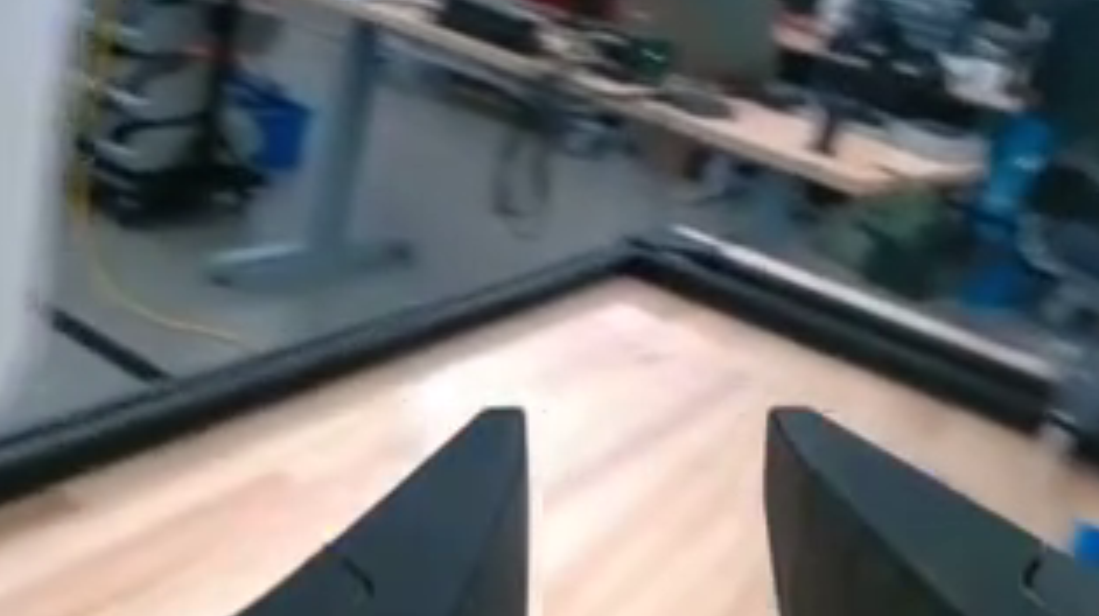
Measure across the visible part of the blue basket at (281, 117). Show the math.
Real size ≈ 30.4 cm
Edges: (260, 79), (293, 168)
Size in the image = √((293 - 260)² + (168 - 79)²) = 95 px
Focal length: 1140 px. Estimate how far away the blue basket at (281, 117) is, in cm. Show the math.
Depth = focal length · real size / size in the image = 1140 · 30.4 / 95 = 364.8 cm
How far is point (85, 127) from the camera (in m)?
3.05
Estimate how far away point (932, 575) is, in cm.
7.0
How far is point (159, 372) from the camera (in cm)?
238.5
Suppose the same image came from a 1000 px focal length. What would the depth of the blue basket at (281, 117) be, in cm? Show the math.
Depth = focal length · real size / size in the image = 1000 · 30.4 / 95 = 320.0 cm
